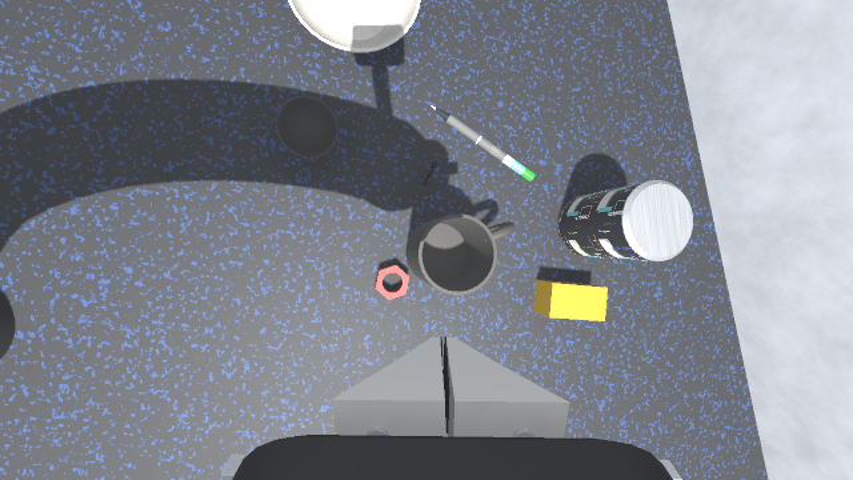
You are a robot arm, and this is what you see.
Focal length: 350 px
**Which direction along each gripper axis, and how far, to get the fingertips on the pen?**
right 6 cm, up 6 cm, forward 29 cm

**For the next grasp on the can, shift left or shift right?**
right

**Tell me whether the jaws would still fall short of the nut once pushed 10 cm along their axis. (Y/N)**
Y

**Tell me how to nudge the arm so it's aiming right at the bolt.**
left 1 cm, up 2 cm

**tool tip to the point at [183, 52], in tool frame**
left 25 cm, up 15 cm, forward 27 cm

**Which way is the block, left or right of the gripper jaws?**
right

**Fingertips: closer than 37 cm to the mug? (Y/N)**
Y

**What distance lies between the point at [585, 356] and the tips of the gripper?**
35 cm

